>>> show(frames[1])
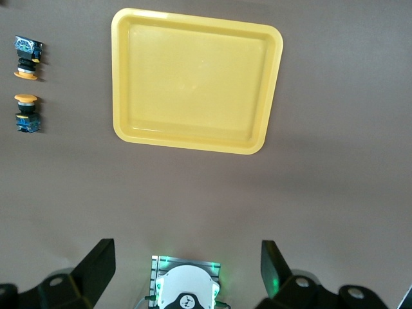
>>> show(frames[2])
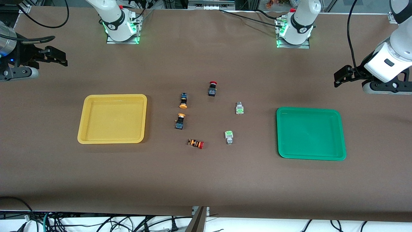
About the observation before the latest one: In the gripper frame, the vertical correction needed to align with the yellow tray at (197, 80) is 18 cm up.
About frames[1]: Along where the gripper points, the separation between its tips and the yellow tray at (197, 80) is 39 cm.
